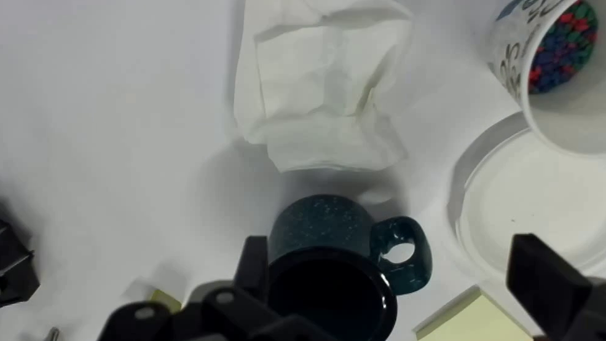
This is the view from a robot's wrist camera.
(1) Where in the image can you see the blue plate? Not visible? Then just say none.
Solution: none
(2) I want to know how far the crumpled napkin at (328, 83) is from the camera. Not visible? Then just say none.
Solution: Around 13.1 inches.
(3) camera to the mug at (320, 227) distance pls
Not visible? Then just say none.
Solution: 12.3 inches or so.
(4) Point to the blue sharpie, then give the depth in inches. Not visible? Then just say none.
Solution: none
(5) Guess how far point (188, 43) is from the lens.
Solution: That's 13.0 inches.
